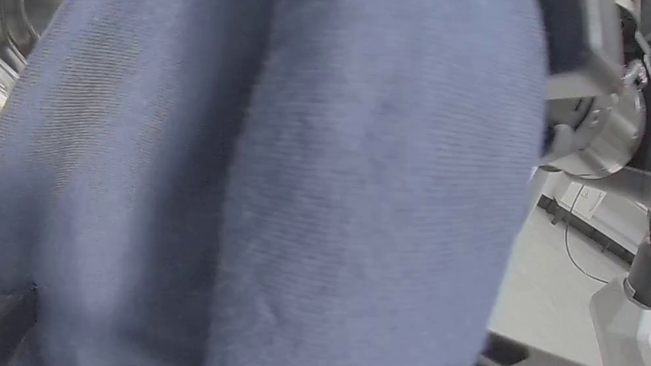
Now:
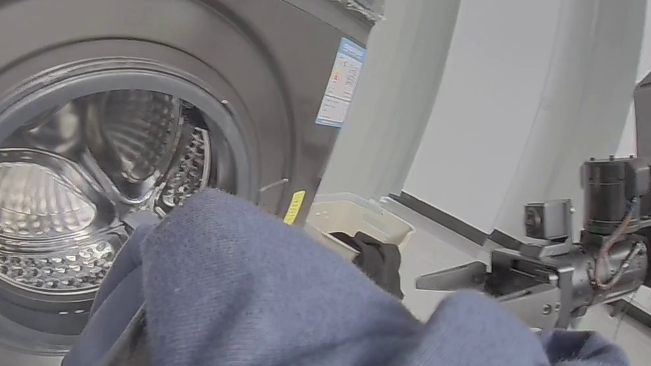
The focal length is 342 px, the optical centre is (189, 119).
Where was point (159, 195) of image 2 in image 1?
hidden
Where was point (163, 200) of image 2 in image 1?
hidden
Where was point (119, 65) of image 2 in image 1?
out of view
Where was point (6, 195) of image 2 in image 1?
out of view
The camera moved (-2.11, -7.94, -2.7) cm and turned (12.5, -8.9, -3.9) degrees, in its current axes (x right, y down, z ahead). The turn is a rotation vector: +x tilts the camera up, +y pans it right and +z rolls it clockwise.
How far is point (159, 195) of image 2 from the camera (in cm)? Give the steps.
In image 1: hidden, so can't triangulate
Estimated depth ≈ 68.8 cm
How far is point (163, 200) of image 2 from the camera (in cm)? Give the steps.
In image 1: hidden, so can't triangulate
Estimated depth ≈ 67.1 cm
